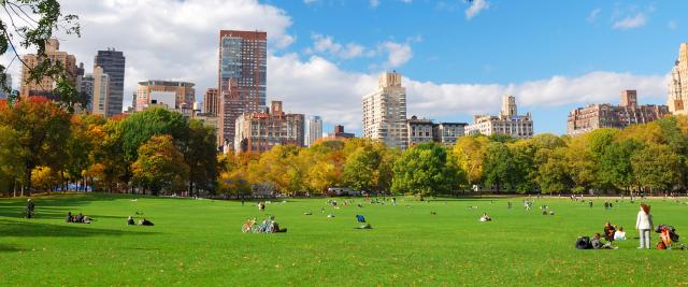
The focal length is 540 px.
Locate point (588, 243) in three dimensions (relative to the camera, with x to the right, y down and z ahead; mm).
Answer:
(10184, 4163, 22625)

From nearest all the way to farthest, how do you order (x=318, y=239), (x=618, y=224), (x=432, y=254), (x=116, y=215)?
(x=432, y=254) < (x=318, y=239) < (x=618, y=224) < (x=116, y=215)

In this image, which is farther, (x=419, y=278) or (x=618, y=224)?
(x=618, y=224)

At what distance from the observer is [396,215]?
169 ft

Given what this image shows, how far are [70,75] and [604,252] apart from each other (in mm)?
23909

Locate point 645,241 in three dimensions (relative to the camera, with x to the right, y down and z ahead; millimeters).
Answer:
(12773, 4144, 23016)

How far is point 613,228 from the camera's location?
86.1 ft

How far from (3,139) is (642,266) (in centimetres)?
6998

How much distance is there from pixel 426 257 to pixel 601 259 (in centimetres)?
604

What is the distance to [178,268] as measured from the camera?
54.0 ft

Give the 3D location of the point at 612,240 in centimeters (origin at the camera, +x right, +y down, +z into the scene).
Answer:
(1289, 465, 2611)

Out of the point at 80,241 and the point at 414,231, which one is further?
the point at 414,231

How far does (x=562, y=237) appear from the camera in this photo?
27938mm

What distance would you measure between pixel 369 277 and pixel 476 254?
6834 millimetres

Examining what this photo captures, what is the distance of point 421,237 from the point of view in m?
28.4

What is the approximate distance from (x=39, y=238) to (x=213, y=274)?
44.6 feet

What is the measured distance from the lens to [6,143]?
215 ft

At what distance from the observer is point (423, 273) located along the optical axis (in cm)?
1583

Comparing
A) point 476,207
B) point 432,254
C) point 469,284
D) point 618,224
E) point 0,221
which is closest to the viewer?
point 469,284

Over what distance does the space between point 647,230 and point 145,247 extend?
809 inches

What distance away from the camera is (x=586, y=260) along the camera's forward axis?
61.0ft

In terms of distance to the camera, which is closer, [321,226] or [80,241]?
[80,241]

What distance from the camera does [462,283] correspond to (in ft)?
46.8
